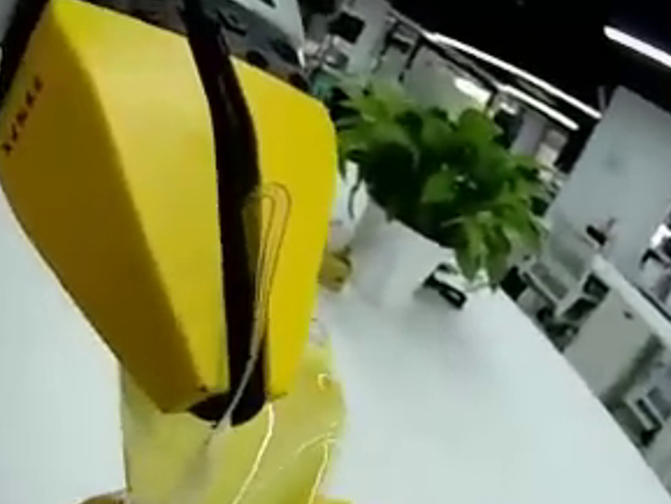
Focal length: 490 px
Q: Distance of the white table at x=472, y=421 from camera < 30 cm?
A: nope
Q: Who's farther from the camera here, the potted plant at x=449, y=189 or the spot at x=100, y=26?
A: the potted plant at x=449, y=189
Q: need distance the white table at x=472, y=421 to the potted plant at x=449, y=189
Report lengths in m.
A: 0.302 m
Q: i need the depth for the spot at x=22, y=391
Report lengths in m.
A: 0.302 m
